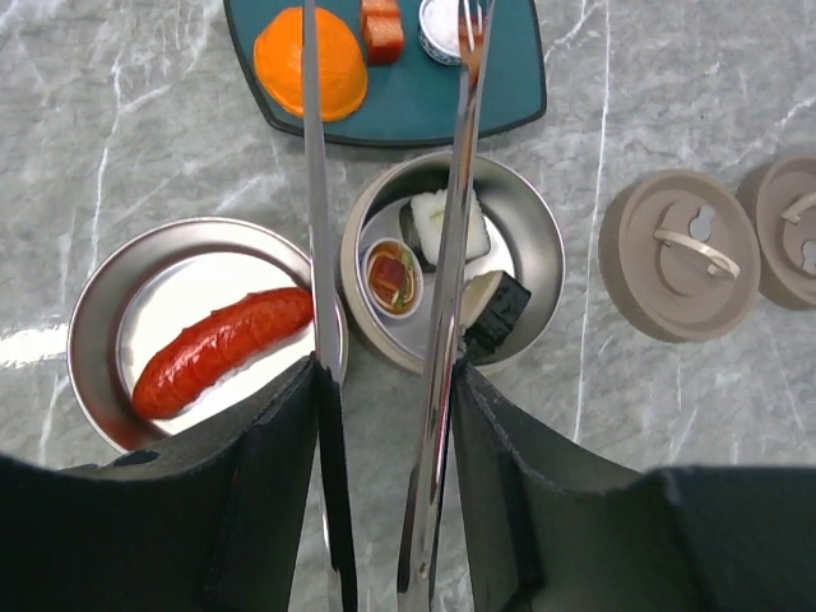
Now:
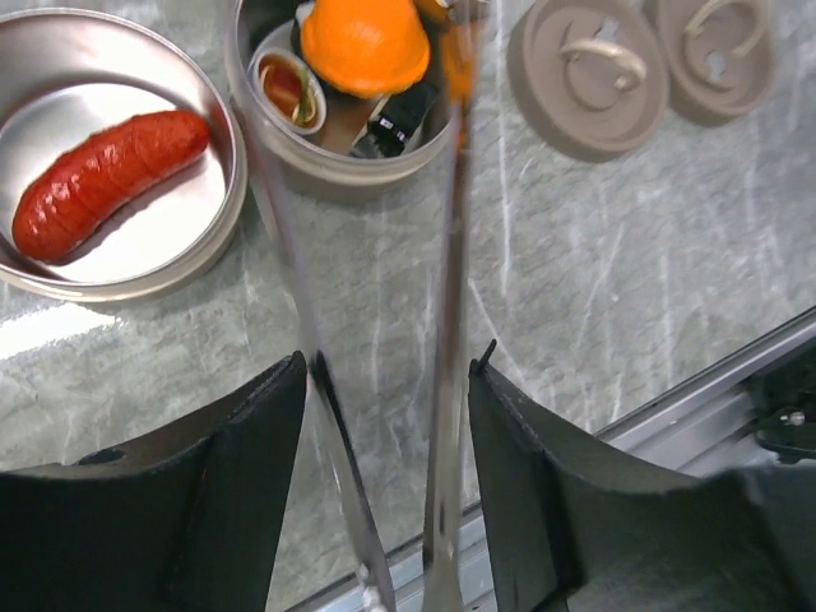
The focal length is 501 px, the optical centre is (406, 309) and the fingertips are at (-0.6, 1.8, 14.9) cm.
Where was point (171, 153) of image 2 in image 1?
[281, 332]
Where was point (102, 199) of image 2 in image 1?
[213, 372]
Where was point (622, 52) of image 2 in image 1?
[711, 253]
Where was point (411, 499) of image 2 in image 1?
out of view
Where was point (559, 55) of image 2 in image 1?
[652, 238]
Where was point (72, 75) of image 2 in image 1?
[202, 248]
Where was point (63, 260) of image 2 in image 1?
[171, 418]
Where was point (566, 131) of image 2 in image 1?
[649, 316]
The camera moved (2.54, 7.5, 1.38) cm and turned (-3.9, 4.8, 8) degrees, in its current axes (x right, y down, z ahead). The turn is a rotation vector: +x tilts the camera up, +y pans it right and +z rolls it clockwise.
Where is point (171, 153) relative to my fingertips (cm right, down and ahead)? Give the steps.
Same point in image 1: (281, 332)
Lens distortion: small
Corrected for the turn = (281, 332) rotated by (3.9, -4.8, -8) degrees = (238, 319)
Parallax in y = 319 - 153 = 166 px
Pixels from centre = 319 - 309 = 10 px
Depth = (focal length * move down - pixels from centre * move ahead) / parallax = (501 * 7.5 - 10 * 1.38) / 166 = (3757.5 - 13.8) / 166 = 3743.7 / 166 = 22.6 cm
Right of the camera = (x - centre x) * depth / focal length = (171 - 406) * 22.6 / 501 = -10.6 cm
Down from the camera = (y - centre y) * depth / focal length = (153 - 309) * 22.6 / 501 = -7.0 cm
Offset = (right, down, depth) - fingertips = (-10.6, -7.0, 22.6) - (-0.6, 1.8, 14.9) = (-10.0, -8.8, 7.7) cm
Between the fingers? no
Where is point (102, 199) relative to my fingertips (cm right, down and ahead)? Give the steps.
Same point in image 1: (213, 372)
Lens distortion: small
Corrected for the turn = (213, 372) rotated by (3.9, -4.8, -8) degrees = (174, 369)
Parallax in y = 369 - 199 = 170 px
Pixels from centre = 369 - 309 = 60 px
Depth = (focal length * move down - pixels from centre * move ahead) / parallax = (501 * 7.5 - 60 * 1.38) / 170 = (3757.5 - 82.8) / 170 = 3674.7 / 170 = 21.6 cm
Right of the camera: about -13.3 cm
Down from the camera: about -4.8 cm
Offset = (right, down, depth) - fingertips = (-13.3, -4.8, 21.6) - (-0.6, 1.8, 14.9) = (-12.7, -6.6, 6.7) cm
Between the fingers? no
